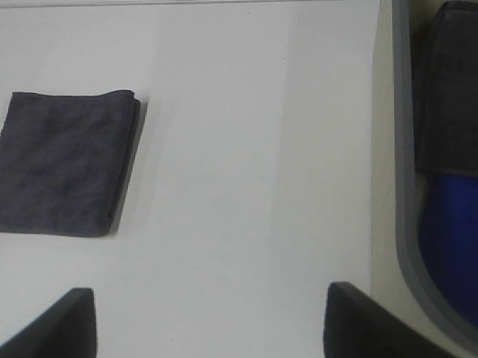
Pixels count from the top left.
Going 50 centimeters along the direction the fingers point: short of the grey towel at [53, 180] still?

Nope.

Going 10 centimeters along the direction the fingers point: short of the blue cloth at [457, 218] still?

Yep.

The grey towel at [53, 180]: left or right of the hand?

left

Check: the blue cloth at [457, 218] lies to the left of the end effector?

Nope.

